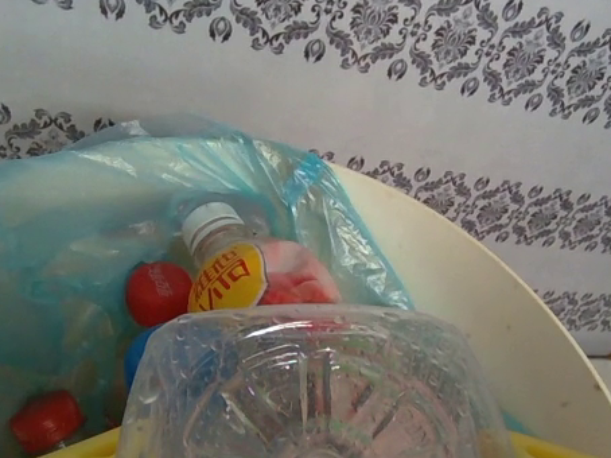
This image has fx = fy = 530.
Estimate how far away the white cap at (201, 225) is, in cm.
23.2
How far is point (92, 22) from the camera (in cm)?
29.0
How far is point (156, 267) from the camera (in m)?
0.24
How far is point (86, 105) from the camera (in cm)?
32.3
